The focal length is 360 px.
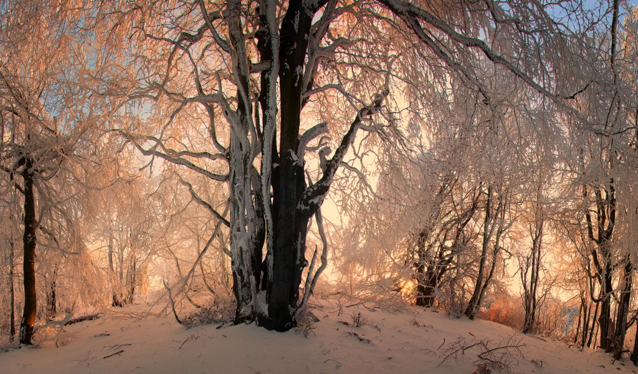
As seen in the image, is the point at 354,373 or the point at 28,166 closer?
the point at 354,373

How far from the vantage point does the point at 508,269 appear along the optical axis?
10.2 meters

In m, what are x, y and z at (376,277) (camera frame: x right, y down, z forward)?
(1.46, 2.32, 9.17)

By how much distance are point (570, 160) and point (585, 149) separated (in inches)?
25.7

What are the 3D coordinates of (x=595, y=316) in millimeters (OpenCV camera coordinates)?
(6356, 2981, 8211)

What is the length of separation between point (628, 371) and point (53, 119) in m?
10.0

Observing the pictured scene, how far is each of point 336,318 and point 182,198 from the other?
6774 millimetres

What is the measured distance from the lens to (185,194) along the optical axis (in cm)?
1062

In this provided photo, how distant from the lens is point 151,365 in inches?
153

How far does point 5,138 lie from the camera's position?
6.12 m

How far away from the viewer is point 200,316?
18.7ft

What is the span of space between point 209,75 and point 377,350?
5212 mm

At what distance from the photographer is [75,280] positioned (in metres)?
7.50

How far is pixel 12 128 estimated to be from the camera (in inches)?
234

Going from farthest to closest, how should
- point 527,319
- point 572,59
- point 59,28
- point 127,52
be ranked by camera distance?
point 527,319 > point 127,52 > point 59,28 > point 572,59

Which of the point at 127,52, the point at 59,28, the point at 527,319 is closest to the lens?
the point at 59,28

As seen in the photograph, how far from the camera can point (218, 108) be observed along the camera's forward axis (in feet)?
23.2

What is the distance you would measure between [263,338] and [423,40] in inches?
166

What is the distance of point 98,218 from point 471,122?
8007 millimetres

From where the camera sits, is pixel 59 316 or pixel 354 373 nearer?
pixel 354 373

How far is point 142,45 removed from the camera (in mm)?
5910

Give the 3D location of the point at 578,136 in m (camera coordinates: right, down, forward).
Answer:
(2.80, -0.55, 3.86)

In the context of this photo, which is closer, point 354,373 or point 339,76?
point 354,373
